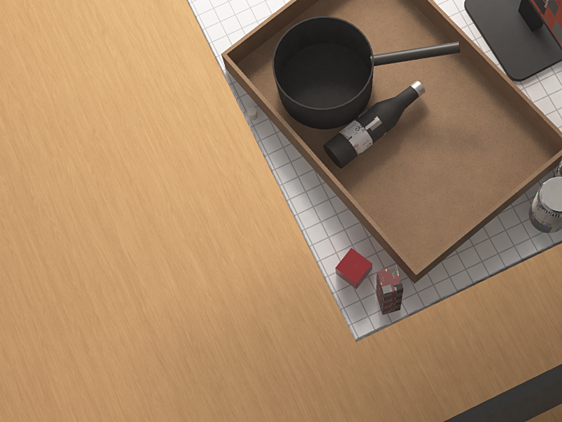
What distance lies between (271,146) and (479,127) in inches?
16.63

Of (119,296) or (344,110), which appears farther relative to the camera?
(119,296)

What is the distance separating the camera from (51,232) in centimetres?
314.5

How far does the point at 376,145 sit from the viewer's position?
7.089ft

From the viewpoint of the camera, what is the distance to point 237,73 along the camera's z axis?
7.094 ft

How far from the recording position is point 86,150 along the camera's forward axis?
3211 mm

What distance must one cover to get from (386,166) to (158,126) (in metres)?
1.23

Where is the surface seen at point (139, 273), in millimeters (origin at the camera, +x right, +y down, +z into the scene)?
(-410, 182, 3088)

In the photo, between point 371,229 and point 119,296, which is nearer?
point 371,229

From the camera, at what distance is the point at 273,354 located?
2992 millimetres

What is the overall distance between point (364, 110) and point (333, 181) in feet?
0.65

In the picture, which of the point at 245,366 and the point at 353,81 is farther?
the point at 245,366

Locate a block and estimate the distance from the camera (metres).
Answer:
(353,268), 2.044 metres

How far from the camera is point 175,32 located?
329.8 centimetres

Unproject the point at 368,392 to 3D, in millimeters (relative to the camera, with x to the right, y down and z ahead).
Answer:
(241, 499, 2941)

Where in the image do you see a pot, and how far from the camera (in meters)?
(333, 70), 2.210 meters

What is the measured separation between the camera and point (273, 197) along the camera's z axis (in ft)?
10.24

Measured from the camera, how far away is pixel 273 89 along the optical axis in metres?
2.21

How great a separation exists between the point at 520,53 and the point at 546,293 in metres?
1.00
